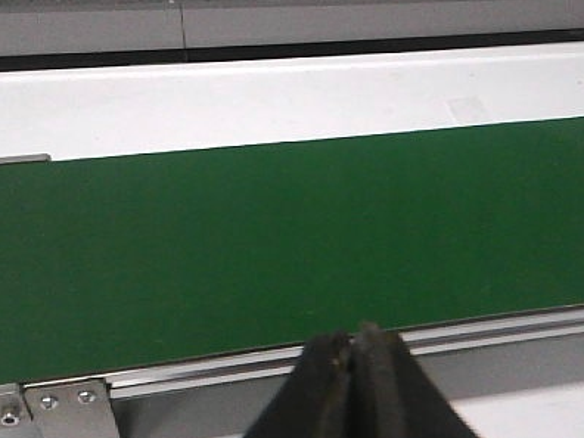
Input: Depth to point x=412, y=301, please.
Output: ~356 mm
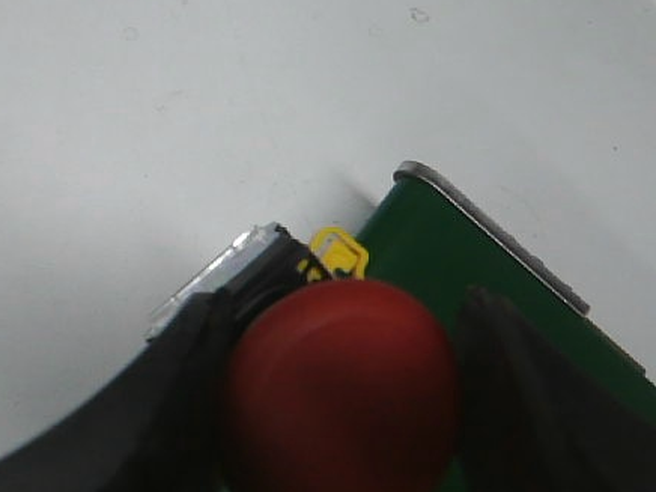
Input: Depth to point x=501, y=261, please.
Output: ~249 mm
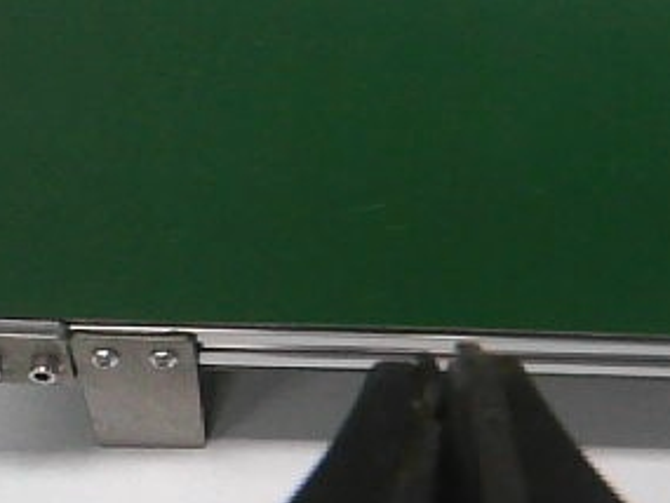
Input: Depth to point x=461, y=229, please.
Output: ~344 mm
